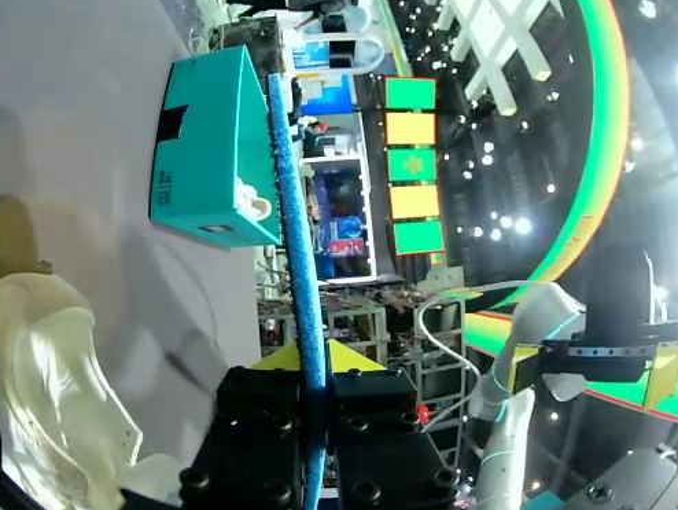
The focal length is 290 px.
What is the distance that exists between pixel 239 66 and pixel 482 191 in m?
6.794

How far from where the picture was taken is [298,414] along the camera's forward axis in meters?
0.073

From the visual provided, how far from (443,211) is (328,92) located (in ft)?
13.489

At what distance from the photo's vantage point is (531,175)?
4520 mm

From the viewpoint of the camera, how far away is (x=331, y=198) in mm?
6581

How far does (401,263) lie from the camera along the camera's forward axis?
6867 millimetres

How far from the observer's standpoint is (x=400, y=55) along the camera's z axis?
618.0cm

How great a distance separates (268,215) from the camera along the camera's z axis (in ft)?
2.105

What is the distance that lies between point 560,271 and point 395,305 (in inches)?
141.94

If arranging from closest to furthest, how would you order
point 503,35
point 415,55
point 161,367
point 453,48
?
1. point 161,367
2. point 503,35
3. point 453,48
4. point 415,55

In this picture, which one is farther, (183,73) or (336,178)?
(336,178)

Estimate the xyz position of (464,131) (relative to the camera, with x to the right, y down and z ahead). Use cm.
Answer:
(317.5, -303.7, 631.8)

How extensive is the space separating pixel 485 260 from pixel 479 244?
17.76 inches

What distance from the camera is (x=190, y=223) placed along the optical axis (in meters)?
0.408

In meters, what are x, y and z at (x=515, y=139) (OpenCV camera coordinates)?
(3.608, -2.264, 4.765)

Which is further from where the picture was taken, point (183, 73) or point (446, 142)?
point (446, 142)

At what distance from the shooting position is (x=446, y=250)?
7.000 m
